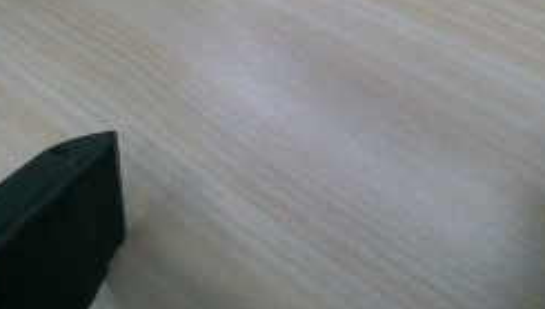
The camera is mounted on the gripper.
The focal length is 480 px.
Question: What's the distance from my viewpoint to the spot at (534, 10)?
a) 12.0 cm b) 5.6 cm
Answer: a

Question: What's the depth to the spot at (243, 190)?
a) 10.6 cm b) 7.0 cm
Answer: a

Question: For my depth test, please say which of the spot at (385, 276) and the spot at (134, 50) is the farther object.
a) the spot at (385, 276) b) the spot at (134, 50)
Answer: b

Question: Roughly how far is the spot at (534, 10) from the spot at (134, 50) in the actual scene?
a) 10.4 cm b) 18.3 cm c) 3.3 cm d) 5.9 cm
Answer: a

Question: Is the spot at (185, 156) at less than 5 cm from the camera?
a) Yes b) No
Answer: b

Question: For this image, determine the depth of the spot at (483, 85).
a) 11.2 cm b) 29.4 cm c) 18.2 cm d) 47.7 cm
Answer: a

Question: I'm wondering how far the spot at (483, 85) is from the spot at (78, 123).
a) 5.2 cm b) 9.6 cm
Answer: b

